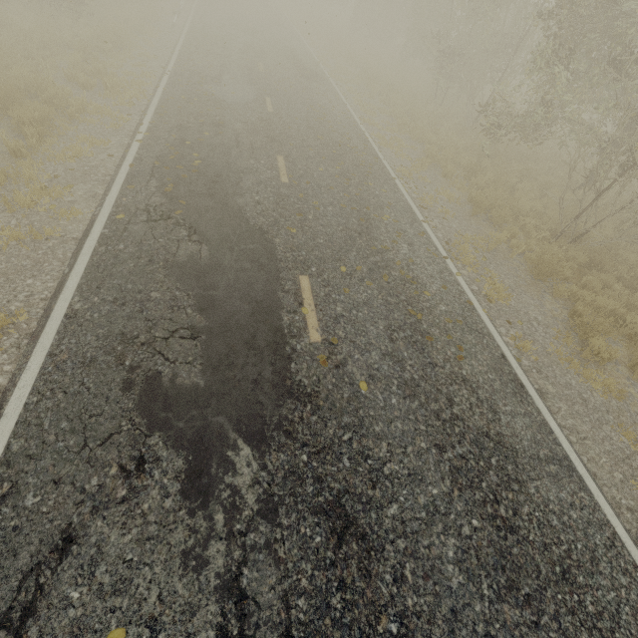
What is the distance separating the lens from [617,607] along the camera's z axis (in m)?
3.51

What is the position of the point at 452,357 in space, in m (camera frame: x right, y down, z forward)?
(2.26, 0.65, 5.41)

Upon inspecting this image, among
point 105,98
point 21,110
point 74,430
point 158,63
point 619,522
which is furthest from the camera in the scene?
point 158,63

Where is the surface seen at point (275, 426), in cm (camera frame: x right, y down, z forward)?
(-54, 133, 397)

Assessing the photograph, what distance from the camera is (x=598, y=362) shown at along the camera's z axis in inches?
255

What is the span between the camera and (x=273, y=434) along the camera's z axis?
3.90 m

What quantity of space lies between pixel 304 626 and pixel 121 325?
4.13m

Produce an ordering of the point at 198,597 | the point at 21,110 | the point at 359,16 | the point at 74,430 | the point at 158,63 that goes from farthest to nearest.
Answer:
the point at 359,16, the point at 158,63, the point at 21,110, the point at 74,430, the point at 198,597

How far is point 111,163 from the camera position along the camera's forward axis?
24.4 ft

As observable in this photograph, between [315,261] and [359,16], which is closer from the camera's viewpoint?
[315,261]

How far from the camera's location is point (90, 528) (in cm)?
303

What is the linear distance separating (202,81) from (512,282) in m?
12.8

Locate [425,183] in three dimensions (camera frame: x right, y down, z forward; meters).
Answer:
(3.52, -4.47, 10.56)

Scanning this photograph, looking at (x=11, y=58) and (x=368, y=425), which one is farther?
(x=11, y=58)

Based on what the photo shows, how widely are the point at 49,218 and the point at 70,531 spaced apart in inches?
218

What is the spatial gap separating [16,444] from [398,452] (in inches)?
169

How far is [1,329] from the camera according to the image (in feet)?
14.2

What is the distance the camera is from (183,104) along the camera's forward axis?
10.2 meters

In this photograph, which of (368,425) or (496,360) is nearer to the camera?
(368,425)

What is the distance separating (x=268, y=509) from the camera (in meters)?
3.38

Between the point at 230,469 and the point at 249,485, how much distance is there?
0.93ft

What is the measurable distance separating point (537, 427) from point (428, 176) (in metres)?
8.98

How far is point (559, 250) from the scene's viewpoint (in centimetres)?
854
